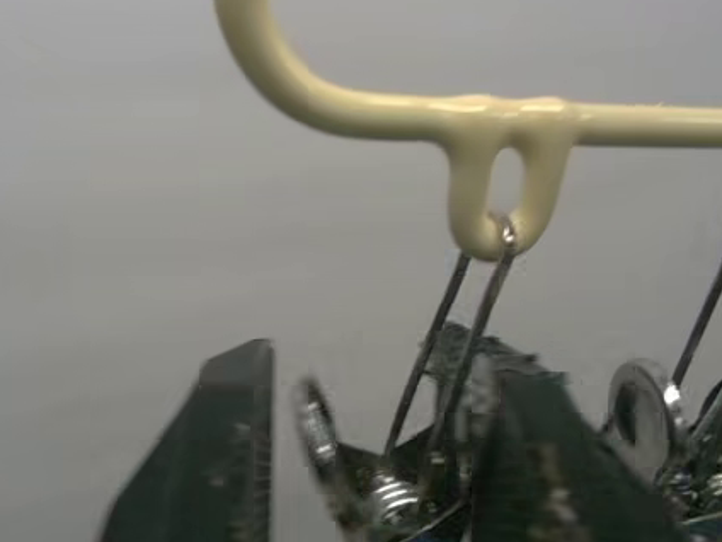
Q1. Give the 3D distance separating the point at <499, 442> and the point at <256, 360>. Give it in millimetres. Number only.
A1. 33

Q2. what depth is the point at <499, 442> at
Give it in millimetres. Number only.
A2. 80

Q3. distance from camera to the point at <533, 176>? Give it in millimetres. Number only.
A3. 97

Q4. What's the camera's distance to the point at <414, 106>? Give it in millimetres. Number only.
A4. 91

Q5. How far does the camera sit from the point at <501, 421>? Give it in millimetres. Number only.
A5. 81

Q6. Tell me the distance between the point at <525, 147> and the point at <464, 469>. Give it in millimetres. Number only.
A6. 45

